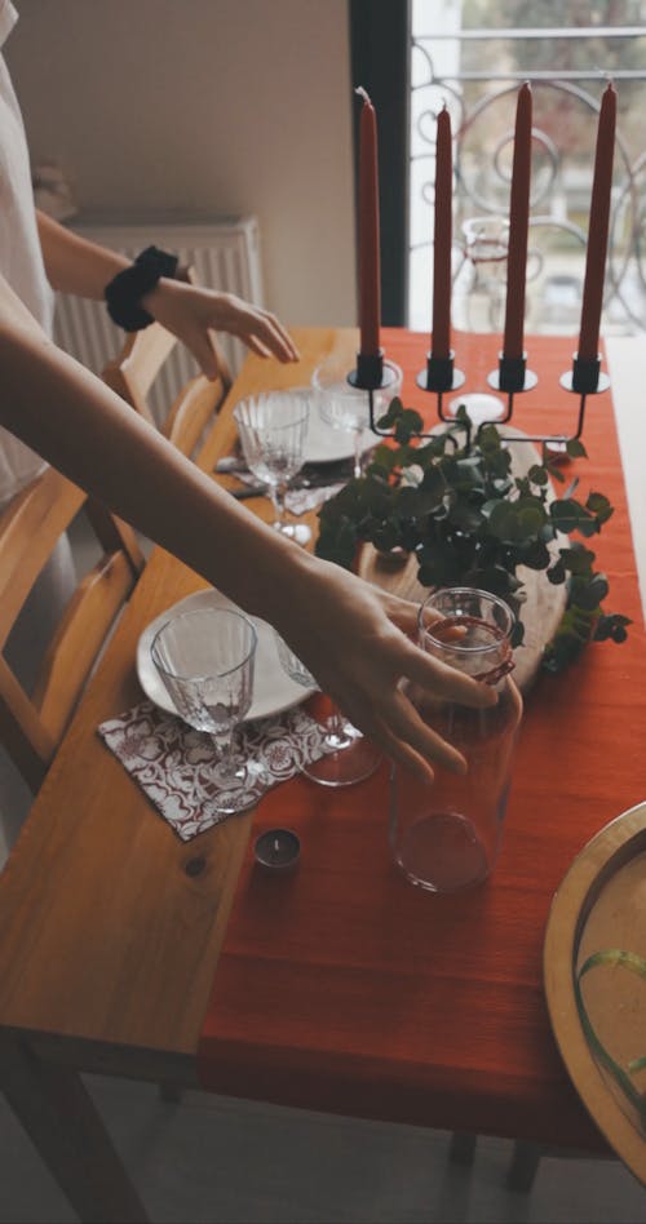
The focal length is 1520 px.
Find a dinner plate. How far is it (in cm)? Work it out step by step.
Position in the image: (264, 673)
Opposite edges: (141, 635), (314, 690)
Apparent size = sqrt((314 - 141)**2 + (690 - 635)**2) = 182 px
True size ~ 16.8 cm
Distance = focal length * true size / apparent size = 1520 * 16.8 / 182 = 140.3 cm
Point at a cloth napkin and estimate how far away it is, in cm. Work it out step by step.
Position in the image: (194, 761)
Opposite edges: (122, 763), (323, 753)
Apparent size = sqrt((323 - 122)**2 + (763 - 753)**2) = 201 px
True size ~ 17.9 cm
Distance = focal length * true size / apparent size = 1520 * 17.9 / 201 = 135.4 cm
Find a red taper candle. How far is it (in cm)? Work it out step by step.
Position in the image: (518, 229)
Opposite edges: (513, 358), (526, 81)
Apparent size = sqrt((526 - 513)**2 + (358 - 81)**2) = 277 px
True size ~ 23.1 cm
Distance = focal length * true size / apparent size = 1520 * 23.1 / 277 = 126.8 cm
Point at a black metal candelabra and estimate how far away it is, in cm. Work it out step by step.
Position in the image: (498, 381)
Opposite edges: (348, 381), (606, 389)
Apparent size = sqrt((606 - 348)**2 + (389 - 381)**2) = 258 px
True size ~ 23.0 cm
Distance = focal length * true size / apparent size = 1520 * 23.0 / 258 = 135.5 cm
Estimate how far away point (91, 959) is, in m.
1.196
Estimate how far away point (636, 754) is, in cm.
133.0
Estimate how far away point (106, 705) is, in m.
1.401
